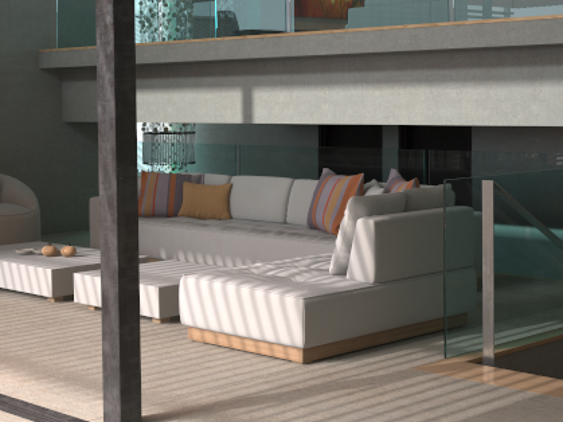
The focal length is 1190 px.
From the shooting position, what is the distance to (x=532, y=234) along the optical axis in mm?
7187

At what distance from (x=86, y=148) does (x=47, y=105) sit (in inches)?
27.6

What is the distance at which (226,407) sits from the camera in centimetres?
558

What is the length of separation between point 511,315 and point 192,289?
1.86 m

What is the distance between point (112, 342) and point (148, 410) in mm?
491

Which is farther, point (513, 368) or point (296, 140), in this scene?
point (296, 140)

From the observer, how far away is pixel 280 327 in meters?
6.47

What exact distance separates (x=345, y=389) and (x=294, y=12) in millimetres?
4885

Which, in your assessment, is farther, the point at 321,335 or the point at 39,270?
the point at 39,270

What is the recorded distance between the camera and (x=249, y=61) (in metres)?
10.6

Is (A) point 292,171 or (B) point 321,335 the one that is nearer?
(B) point 321,335

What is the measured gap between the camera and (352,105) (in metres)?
9.85

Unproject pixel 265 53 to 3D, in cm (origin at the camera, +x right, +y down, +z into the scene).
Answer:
(-14, -135, 1008)

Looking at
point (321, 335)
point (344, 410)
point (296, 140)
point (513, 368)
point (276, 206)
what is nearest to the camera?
point (344, 410)

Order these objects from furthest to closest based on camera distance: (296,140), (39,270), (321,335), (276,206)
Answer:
(296,140) > (276,206) > (39,270) > (321,335)

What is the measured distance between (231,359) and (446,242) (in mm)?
1339

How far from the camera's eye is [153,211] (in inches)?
405

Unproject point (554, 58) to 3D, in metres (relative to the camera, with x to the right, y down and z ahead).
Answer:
(1.93, -1.09, 8.55)

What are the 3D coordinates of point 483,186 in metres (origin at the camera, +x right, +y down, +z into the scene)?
(1.08, -0.14, 6.48)

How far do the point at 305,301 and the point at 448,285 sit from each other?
812 millimetres

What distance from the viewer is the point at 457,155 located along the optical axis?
9.79 meters

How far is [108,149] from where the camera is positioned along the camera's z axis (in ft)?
16.8

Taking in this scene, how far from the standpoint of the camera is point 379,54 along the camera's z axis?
9612 mm
